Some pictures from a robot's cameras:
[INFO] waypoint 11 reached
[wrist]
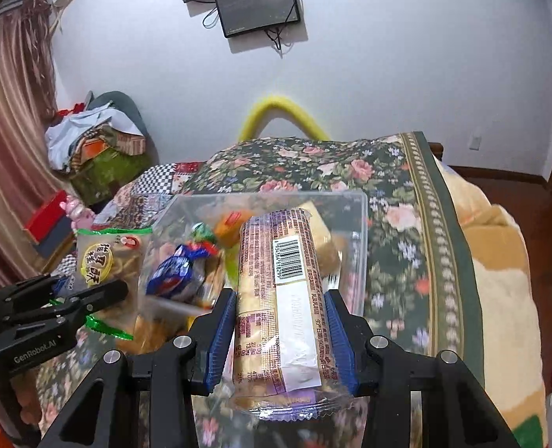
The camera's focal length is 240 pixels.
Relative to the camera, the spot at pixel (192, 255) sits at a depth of 24.8 centimetres.
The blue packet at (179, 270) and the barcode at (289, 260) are 16.0 centimetres apart.
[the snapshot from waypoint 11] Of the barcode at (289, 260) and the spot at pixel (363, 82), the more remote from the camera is the spot at pixel (363, 82).
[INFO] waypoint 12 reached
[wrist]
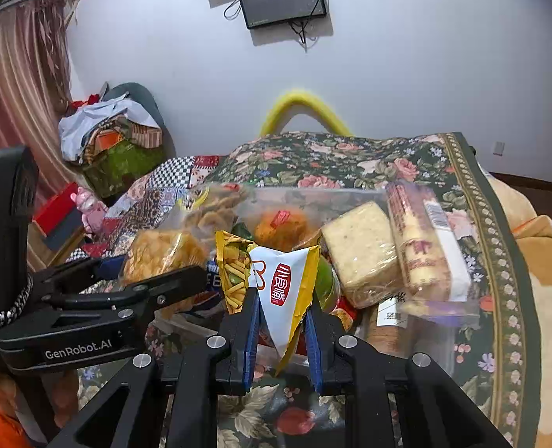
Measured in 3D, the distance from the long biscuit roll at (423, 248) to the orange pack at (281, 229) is 11.3 centimetres.
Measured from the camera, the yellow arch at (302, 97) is 114.6 centimetres away.
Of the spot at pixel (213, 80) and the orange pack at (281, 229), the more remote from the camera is the spot at pixel (213, 80).
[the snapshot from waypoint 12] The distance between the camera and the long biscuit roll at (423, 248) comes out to 11.6 centimetres.
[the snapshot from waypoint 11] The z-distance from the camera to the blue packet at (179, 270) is 23.5 centimetres.
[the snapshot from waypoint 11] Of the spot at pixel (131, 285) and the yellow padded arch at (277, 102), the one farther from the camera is the yellow padded arch at (277, 102).
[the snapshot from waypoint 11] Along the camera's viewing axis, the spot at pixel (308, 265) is 11.7 centimetres out.
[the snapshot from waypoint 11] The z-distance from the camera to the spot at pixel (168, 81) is 118.5 centimetres.
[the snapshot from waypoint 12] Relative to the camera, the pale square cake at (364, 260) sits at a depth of 15.9 centimetres.
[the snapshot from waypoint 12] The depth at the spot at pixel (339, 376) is 6.1 centimetres.
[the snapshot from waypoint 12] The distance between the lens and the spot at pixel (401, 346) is 14.0 centimetres.
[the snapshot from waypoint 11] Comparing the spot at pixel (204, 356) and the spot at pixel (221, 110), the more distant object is the spot at pixel (221, 110).
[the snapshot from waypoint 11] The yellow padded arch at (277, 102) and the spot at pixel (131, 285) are 126.9 centimetres apart.
